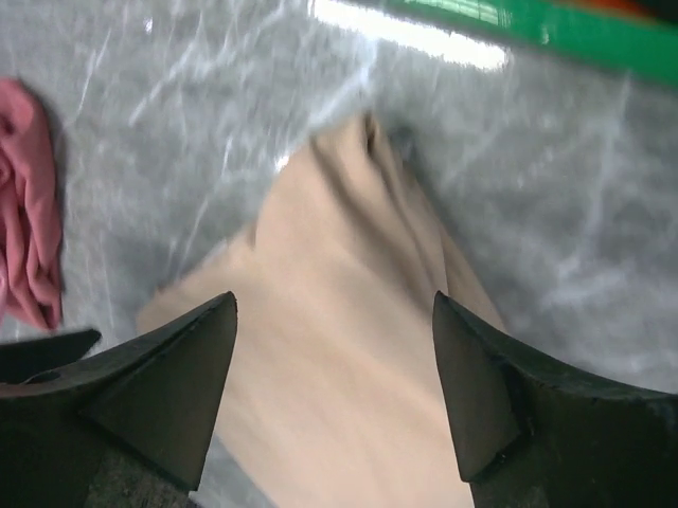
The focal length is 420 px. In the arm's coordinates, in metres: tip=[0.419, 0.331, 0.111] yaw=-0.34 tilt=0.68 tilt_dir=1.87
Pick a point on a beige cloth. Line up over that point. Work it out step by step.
Beige cloth: at (333, 418)
Spot straight below the gripper: (378, 264)
Gap right in the image ~ -0.034 m
Gap up in the image ~ -0.114 m
Image right, in the arm's axes = (cos(yaw), sin(yaw)) = (cos(-0.34), sin(-0.34)) = (0.943, -0.333)
Image up, in the arm's axes = (-sin(yaw), cos(yaw)) = (0.333, 0.943)
Move = gap right * image right + gap up * image up = -0.034 * (0.943, -0.333) + (-0.114) * (0.333, 0.943) = (-0.070, -0.096) m
Goal = tip + move = (0.419, 0.331) + (-0.070, -0.096) = (0.349, 0.235) m
Distance to move = sqrt((-0.070)**2 + (-0.096)**2) = 0.119 m
Lined up before the move (within 0.02 m)? 0.119 >= 0.02, so no
